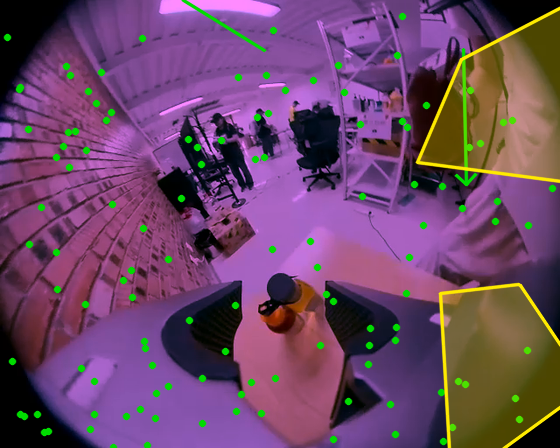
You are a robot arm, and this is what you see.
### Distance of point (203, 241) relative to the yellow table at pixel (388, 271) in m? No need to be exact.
1.6

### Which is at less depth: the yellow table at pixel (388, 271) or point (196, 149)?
yellow table at pixel (388, 271)

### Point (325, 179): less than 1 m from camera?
No

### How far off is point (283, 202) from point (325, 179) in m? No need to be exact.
0.8

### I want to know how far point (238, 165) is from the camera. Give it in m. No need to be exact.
2.4

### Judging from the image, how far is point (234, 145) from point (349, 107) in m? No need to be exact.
2.0

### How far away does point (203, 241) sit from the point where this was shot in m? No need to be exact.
1.4

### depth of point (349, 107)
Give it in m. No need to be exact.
1.0

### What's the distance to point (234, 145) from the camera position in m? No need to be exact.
2.2

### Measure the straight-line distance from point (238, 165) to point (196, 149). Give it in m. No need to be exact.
0.8

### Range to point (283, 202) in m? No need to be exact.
2.0

